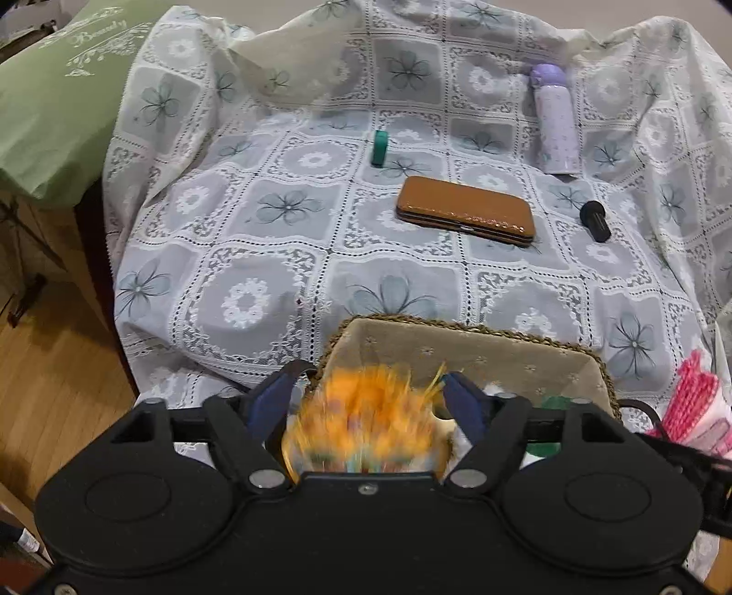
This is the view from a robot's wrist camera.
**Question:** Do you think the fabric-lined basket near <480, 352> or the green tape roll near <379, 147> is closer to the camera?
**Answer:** The fabric-lined basket.

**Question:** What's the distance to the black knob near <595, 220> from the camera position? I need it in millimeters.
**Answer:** I'd say 355 mm.

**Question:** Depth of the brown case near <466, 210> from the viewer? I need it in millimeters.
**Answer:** That's 339 mm.

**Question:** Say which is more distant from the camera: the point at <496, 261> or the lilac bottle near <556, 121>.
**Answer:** I'd go with the lilac bottle near <556, 121>.

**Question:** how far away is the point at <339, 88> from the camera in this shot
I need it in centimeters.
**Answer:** Maybe 50.1 cm.

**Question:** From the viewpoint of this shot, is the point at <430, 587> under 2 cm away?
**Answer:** No

